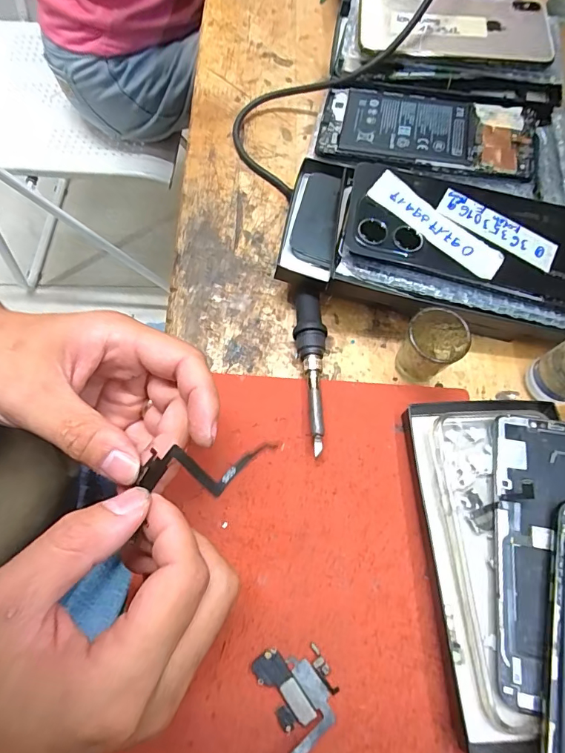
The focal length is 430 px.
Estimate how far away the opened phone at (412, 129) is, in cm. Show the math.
Edges: (320, 121), (534, 146)
True size parallel to the image plane ≈ 16.4 cm
Apparent size = √((534 - 320)² + (146 - 121)²) = 215 px
Depth = focal length × true size / apparent size = 430 × 16.4 / 215 = 32.8 cm
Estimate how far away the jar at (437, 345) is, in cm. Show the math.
Edges: (400, 345), (471, 345)
True size parallel to the image plane ≈ 4.6 cm
Apparent size = 471 - 400 = 71 px
Depth = focal length × true size / apparent size = 430 × 4.6 / 71 = 27.9 cm
